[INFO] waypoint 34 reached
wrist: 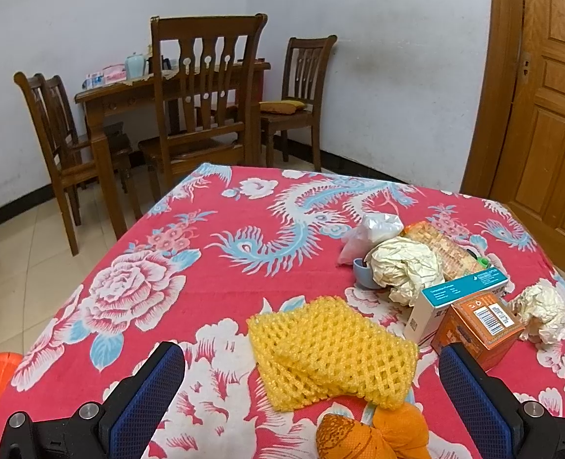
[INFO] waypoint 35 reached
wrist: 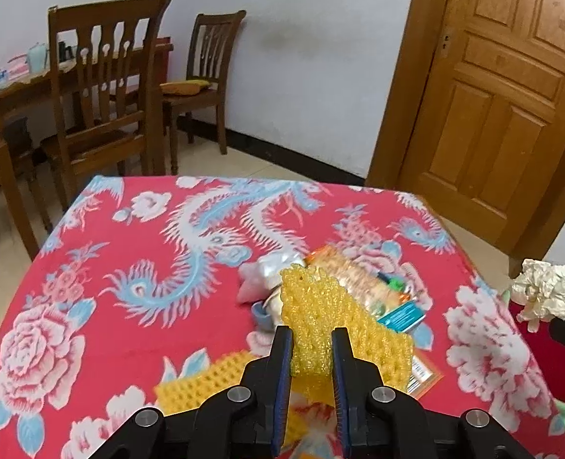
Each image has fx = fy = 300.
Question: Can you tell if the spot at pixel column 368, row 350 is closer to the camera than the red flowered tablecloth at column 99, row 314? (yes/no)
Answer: Yes.

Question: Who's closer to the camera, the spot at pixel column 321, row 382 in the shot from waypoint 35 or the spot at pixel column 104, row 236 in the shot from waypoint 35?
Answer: The spot at pixel column 321, row 382 in the shot from waypoint 35.

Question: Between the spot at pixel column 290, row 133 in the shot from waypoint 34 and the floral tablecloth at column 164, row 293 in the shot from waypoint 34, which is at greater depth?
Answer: The spot at pixel column 290, row 133 in the shot from waypoint 34.

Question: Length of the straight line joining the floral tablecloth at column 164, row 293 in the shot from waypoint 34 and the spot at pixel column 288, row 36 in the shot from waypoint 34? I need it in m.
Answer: 2.20m.

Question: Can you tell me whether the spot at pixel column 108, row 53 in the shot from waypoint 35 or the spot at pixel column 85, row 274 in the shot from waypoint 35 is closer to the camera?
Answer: The spot at pixel column 85, row 274 in the shot from waypoint 35.

